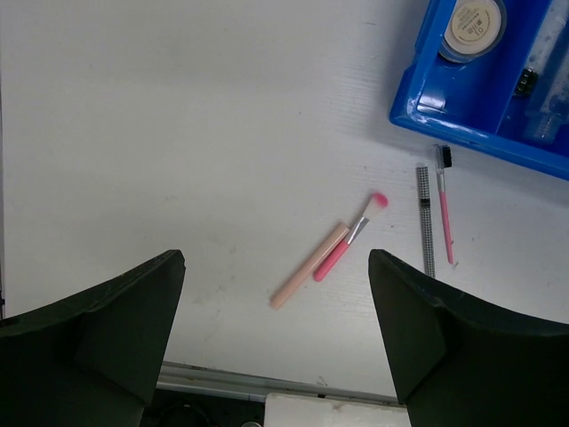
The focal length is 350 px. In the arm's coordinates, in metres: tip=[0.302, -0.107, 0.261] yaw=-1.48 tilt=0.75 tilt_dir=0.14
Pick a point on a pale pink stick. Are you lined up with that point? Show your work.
Pale pink stick: pixel (340, 231)
Spot straight below the gripper: (292, 201)
Error right in the picture ≈ 0.055 m
Error up in the picture ≈ -0.034 m
Picture right, in the arm's axes = (cos(yaw), sin(yaw)) = (cos(-1.48), sin(-1.48)) = (0.091, -0.996)
Picture up, in the arm's axes = (-sin(yaw), cos(yaw)) = (0.996, 0.091)
Move = error right × picture right + error up × picture up = 0.055 × (0.091, -0.996) + (-0.034) × (0.996, 0.091) = (-0.029, -0.058) m
New position = tip + move = (0.302, -0.107) + (-0.029, -0.058) = (0.273, -0.165) m
Length of the move = √((-0.029)² + (-0.058)²) = 0.065 m
Lined up (within 0.02 m)? 0.065 ≥ 0.02, so no
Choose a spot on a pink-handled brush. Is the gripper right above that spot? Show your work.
Pink-handled brush: pixel (378, 204)
Spot straight below the gripper: (292, 201)
Error right in the picture ≈ 0.096 m
Error up in the picture ≈ -0.003 m
Picture right, in the arm's axes = (cos(yaw), sin(yaw)) = (cos(-1.48), sin(-1.48)) = (0.091, -0.996)
Picture up, in the arm's axes = (-sin(yaw), cos(yaw)) = (0.996, 0.091)
Move = error right × picture right + error up × picture up = 0.096 × (0.091, -0.996) + (-0.003) × (0.996, 0.091) = (0.006, -0.096) m
New position = tip + move = (0.302, -0.107) + (0.006, -0.096) = (0.308, -0.203) m
Length of the move = √(0.006² + (-0.096)²) = 0.096 m
Lined up (within 0.02 m)? 0.096 ≥ 0.02, so no
